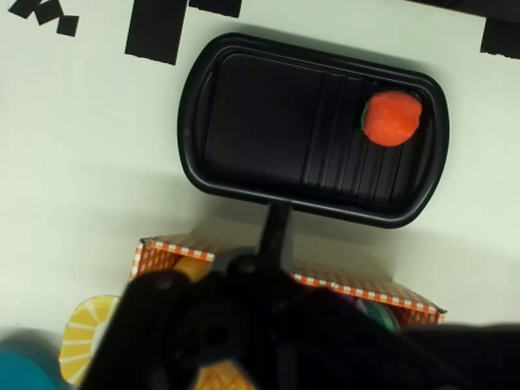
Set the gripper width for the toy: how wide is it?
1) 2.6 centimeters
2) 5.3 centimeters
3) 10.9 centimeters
2
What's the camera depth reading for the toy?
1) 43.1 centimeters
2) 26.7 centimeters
1
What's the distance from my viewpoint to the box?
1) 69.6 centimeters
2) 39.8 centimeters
2
